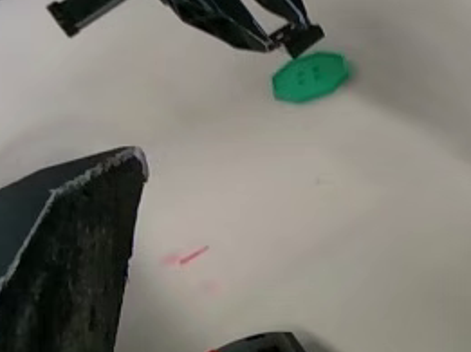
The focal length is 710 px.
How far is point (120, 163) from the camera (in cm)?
9.5
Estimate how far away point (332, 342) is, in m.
0.26
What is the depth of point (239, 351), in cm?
23.8
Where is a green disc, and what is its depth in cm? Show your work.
Position in the image: (311, 76)
Edges: (271, 89), (348, 64)
Span in pixels = √((348 − 271)² + (89 − 64)²) = 81 px
True span ≈ 4.7 cm
Depth = focal length × true span / span in pixels = 710 × 4.7 / 81 = 41.2 cm
